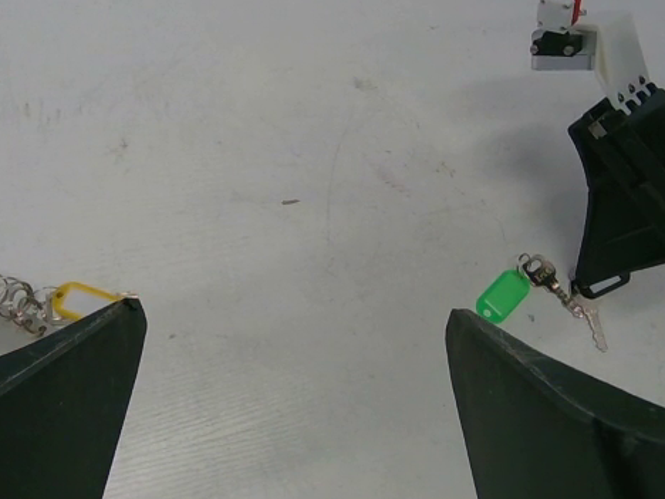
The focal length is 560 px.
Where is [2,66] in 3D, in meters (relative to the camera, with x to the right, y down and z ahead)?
(-0.242, -0.135, 0.398)

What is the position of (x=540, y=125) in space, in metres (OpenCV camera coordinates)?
(0.173, -0.103, 0.471)

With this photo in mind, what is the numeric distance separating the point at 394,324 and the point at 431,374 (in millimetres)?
39

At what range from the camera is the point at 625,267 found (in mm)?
364

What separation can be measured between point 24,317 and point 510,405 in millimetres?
308

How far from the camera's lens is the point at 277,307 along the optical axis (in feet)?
1.172

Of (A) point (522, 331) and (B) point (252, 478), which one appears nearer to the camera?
(B) point (252, 478)

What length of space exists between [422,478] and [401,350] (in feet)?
0.254

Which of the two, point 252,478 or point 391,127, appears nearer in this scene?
point 252,478

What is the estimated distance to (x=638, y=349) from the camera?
0.394 meters

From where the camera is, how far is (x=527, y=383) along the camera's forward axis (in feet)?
0.310

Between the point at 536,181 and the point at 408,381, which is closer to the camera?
the point at 408,381

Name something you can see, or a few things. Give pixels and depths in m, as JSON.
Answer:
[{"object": "yellow tag", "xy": [80, 296], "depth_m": 0.334}]

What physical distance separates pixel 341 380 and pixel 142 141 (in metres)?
0.216

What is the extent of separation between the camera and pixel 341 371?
0.347m

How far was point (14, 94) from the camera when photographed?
0.390 metres

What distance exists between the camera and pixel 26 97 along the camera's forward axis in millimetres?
390

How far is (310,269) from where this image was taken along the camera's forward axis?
37.3 cm
